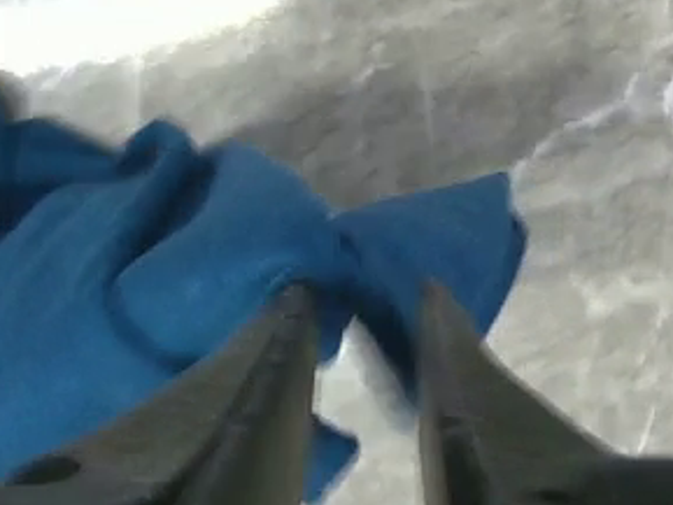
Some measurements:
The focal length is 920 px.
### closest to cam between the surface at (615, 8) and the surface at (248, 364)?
the surface at (248, 364)

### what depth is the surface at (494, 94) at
0.358 metres

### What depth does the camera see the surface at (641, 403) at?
0.386 metres

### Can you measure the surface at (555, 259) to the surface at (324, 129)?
0.109 metres

